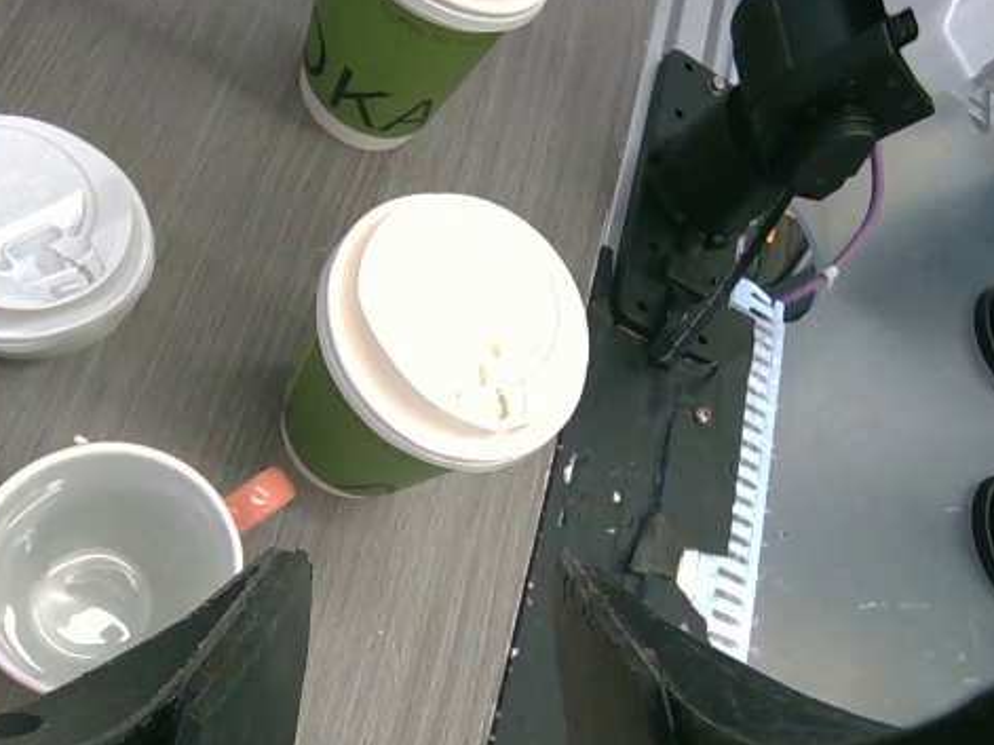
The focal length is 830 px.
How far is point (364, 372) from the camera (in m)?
0.234
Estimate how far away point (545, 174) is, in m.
0.438
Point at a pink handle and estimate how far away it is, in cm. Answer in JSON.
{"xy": [269, 492], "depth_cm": 25.4}
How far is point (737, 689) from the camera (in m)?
0.084
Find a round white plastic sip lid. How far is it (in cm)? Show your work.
Pixel: (11, 235)
Endpoints: (11, 117), (11, 355)
Span in the image = 355 - 117 = 238 px
True span ≈ 8.7 cm
Depth = focal length * true span / span in the image = 830 * 8.7 / 238 = 30.3 cm
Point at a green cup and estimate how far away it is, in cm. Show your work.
Pixel: (364, 435)
Endpoints: (318, 319), (578, 398)
Span in the image = sqrt((578 - 318)^2 + (398 - 319)^2) = 272 px
True span ≈ 8.4 cm
Depth = focal length * true span / span in the image = 830 * 8.4 / 272 = 25.6 cm
